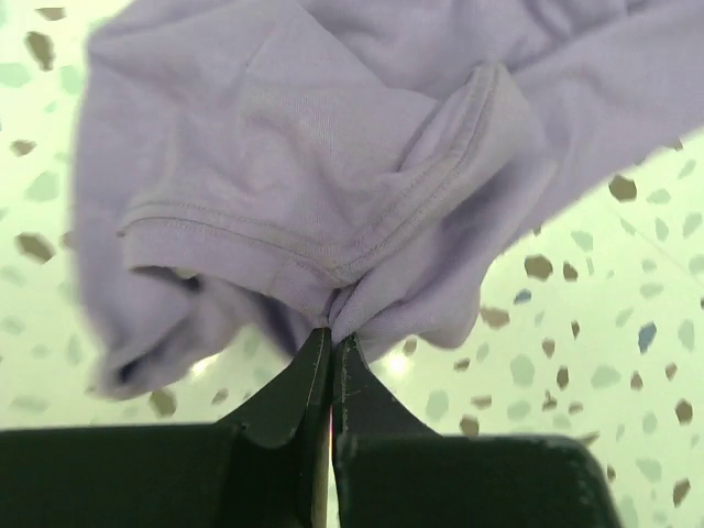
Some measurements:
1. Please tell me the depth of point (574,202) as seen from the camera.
Roughly 259 mm.
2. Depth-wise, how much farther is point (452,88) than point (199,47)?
About 35 mm further away.
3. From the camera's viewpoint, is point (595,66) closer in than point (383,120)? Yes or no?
no
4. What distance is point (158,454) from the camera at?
32 mm from the camera.
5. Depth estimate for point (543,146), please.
Maybe 234 mm.
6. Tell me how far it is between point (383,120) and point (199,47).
Around 93 mm.
